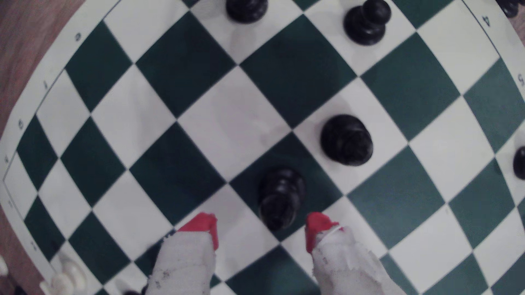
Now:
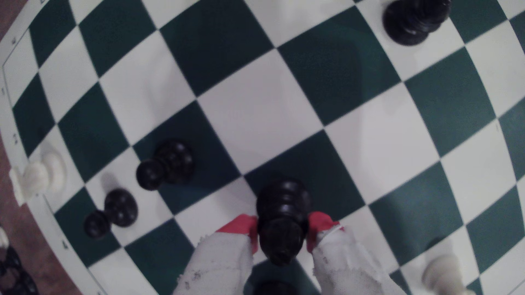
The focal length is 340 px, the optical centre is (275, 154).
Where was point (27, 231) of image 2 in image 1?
out of view
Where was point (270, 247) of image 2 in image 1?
on the gripper
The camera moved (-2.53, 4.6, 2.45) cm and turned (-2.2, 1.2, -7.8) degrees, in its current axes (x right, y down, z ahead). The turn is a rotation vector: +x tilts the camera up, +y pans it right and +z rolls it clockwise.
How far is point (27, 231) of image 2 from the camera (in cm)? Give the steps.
Match in image 1: out of view, so can't triangulate
Depth ≈ 15.9 cm
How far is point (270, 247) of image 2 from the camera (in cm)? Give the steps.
Match in image 1: it moves with the camera, so can't triangulate
Depth ≈ 10.3 cm
